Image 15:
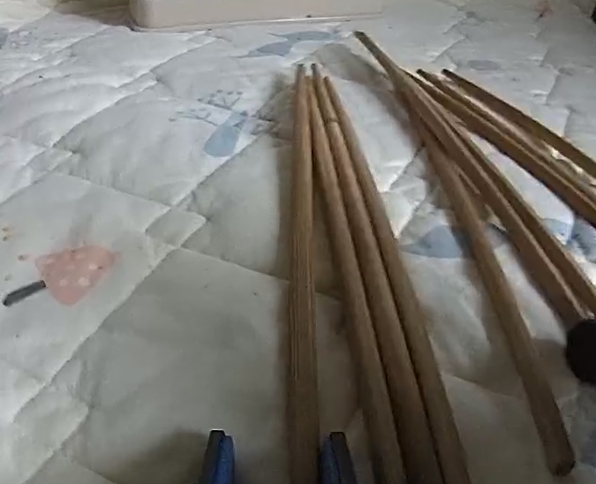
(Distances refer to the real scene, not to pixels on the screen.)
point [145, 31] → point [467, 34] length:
241 mm
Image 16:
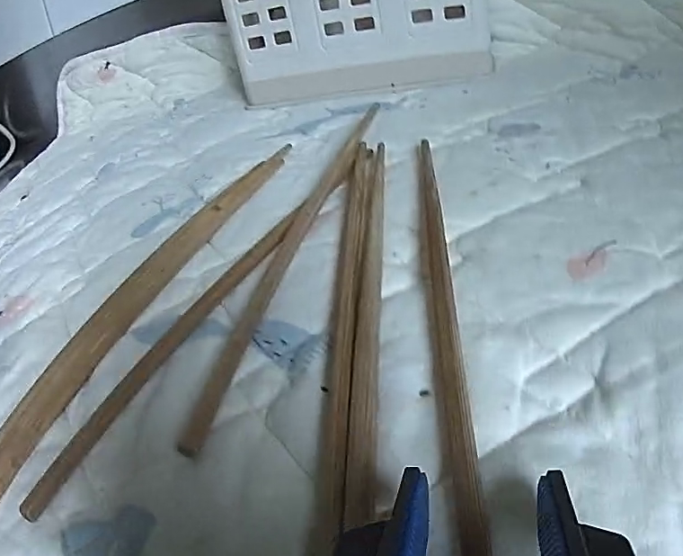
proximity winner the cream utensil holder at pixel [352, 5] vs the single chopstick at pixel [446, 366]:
The single chopstick
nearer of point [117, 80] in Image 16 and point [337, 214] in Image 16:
Point [337, 214] in Image 16
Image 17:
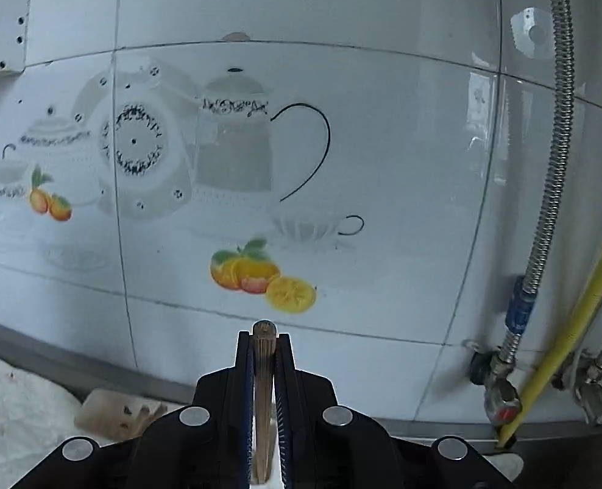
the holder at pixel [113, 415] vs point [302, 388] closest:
Point [302, 388]
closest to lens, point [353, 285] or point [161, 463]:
Point [161, 463]
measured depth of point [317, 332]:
353 mm
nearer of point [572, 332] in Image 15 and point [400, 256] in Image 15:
Point [572, 332] in Image 15
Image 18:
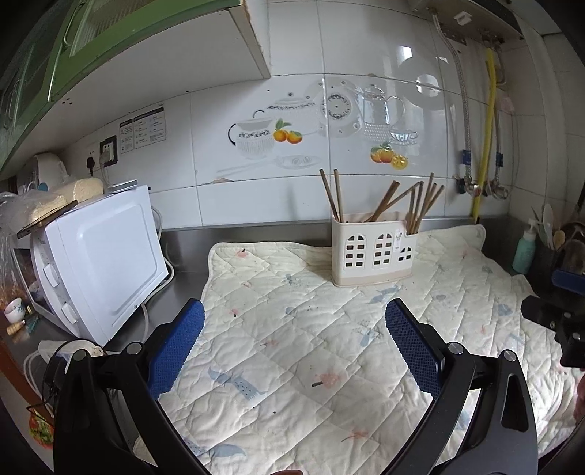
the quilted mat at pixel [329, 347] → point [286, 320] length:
98 mm
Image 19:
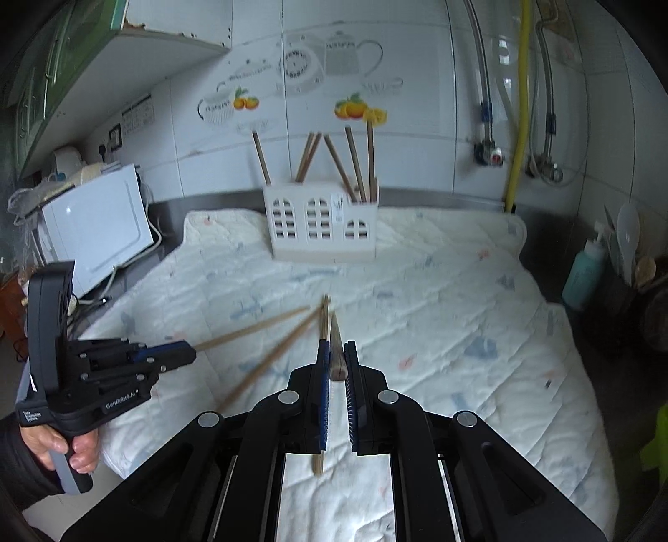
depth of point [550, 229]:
388 mm
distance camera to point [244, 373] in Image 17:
96 mm
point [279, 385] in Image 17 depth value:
95 mm
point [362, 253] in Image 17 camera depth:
319 mm
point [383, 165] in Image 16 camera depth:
274 mm
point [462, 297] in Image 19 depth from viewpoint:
345 mm
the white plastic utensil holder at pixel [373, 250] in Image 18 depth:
437 mm
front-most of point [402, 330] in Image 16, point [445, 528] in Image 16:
Point [445, 528] in Image 16
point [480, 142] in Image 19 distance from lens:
372 mm
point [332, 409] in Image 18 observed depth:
209 mm
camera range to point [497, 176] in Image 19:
397 mm
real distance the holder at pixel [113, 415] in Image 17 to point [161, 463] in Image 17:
344 mm
